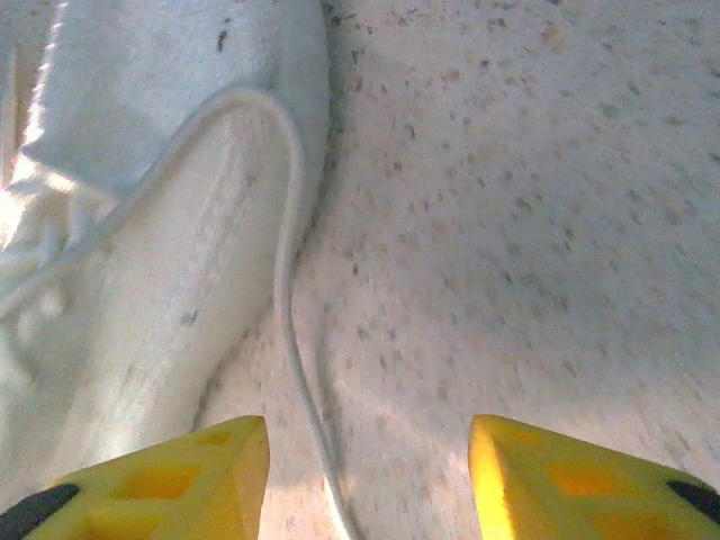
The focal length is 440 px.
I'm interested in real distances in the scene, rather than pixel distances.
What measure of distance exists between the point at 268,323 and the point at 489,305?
0.253ft

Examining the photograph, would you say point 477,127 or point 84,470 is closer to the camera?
point 84,470

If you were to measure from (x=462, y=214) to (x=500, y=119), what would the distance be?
0.092 feet

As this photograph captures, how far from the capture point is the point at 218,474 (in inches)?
2.67

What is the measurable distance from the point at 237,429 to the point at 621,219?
4.26 inches

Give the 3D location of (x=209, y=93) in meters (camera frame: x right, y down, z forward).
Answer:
(-0.041, -0.049, 0.119)

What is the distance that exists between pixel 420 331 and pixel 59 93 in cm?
12.5

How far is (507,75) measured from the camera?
121mm

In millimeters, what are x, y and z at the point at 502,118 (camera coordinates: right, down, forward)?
(39, -44, 123)

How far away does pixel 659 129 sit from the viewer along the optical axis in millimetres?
111

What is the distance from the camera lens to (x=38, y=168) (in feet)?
0.381

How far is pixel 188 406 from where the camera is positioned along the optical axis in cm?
16.4

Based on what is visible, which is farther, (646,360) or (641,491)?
(646,360)

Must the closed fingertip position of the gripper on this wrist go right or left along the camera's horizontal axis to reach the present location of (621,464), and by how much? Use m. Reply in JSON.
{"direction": "right", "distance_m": 0.040}

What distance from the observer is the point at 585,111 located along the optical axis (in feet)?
0.380

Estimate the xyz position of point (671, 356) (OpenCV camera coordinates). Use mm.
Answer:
(83, 22, 118)

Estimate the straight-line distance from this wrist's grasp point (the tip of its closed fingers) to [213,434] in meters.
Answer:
0.031

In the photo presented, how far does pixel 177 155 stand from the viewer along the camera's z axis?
0.388 feet

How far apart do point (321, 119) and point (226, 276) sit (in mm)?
54

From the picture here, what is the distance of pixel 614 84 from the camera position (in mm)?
113

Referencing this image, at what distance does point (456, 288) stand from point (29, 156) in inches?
4.89

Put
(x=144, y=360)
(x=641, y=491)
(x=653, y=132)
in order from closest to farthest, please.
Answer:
(x=641, y=491)
(x=653, y=132)
(x=144, y=360)

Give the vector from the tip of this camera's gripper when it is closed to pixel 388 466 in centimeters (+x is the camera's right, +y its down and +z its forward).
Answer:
(0.8, 3.1, 5.8)

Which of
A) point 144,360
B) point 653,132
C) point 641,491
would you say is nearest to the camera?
point 641,491

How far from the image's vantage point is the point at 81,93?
123mm

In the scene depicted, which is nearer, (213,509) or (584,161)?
(213,509)

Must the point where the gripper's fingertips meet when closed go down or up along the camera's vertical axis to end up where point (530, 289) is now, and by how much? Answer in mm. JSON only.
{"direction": "up", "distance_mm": 30}
